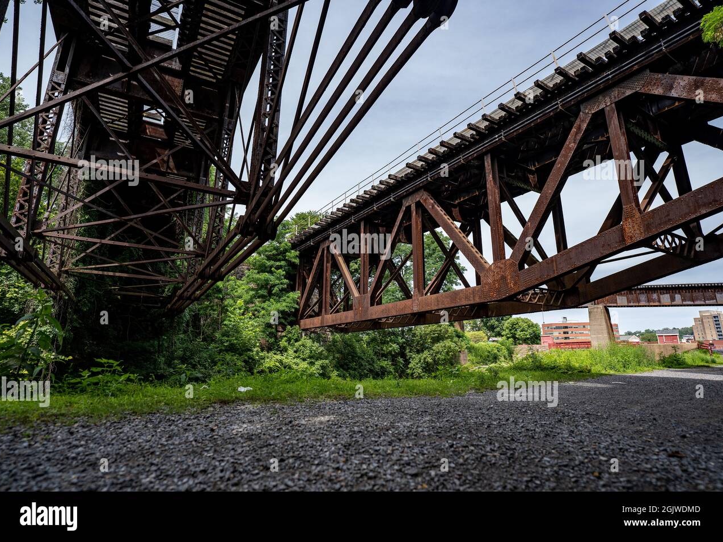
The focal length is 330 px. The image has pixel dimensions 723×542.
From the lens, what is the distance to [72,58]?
8008 millimetres

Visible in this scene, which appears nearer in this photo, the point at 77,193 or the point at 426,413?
the point at 426,413

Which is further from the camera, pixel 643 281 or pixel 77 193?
pixel 77 193

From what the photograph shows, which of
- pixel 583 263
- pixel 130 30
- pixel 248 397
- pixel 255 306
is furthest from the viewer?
pixel 255 306

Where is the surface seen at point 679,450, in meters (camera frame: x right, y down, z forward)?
(4.31, 2.44, 4.52)

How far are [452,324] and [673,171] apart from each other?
2067 cm

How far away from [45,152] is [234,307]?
562 inches

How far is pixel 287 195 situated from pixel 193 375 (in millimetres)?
11376

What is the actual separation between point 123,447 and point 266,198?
430 centimetres

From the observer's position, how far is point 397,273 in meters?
13.0

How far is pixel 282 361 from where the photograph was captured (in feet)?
58.1

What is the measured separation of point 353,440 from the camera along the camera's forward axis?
5026 mm

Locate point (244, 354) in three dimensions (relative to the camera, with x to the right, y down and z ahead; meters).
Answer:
(-6.23, 4.41, 17.56)

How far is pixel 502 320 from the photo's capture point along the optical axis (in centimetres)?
6581

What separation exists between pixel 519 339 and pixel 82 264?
5780 centimetres

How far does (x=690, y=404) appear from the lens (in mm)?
8546

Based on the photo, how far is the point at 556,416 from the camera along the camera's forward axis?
6.94 m

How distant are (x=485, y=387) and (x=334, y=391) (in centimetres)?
595

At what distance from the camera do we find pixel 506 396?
1033 centimetres

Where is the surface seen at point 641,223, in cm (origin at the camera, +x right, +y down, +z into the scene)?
(515, -87, 612)

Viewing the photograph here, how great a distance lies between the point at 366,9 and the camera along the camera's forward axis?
3868 mm
